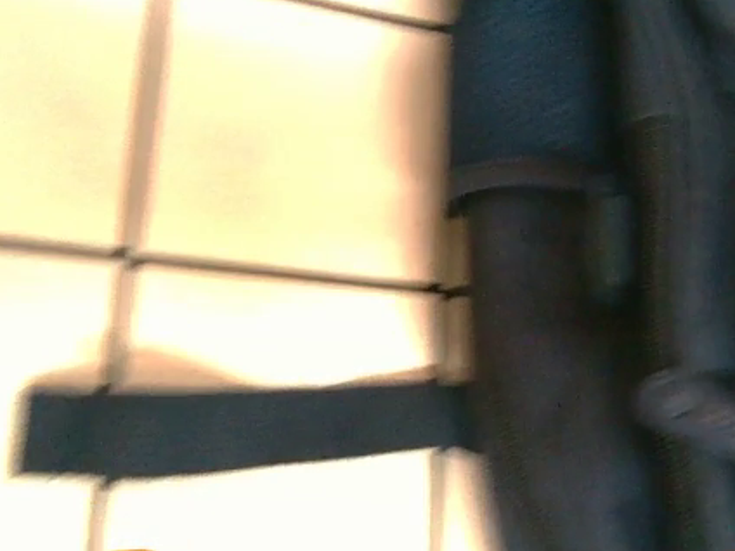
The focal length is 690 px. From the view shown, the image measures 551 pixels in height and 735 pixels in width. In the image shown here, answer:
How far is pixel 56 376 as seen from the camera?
0.662 ft

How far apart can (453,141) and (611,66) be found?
2.07 inches

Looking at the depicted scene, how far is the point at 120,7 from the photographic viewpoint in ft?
0.77

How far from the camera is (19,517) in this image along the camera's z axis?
19.0 cm

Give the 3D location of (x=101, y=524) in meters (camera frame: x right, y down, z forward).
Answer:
(-0.074, 0.070, 0.193)

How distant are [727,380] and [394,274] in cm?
11.2

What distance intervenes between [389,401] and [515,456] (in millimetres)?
46

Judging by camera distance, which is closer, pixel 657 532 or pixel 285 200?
pixel 657 532

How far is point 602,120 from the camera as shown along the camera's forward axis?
203 mm

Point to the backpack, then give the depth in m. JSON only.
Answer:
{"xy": [715, 260], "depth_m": 0.158}

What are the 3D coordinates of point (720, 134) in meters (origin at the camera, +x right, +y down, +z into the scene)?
(0.093, -0.037, 0.175)

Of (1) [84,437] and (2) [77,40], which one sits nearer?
(1) [84,437]

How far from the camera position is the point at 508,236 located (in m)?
0.20

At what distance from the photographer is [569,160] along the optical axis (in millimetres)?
200

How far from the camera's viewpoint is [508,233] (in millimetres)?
201

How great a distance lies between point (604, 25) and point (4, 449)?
21.4 cm

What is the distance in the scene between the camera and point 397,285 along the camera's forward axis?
231 millimetres

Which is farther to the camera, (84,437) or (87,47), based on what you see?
(87,47)
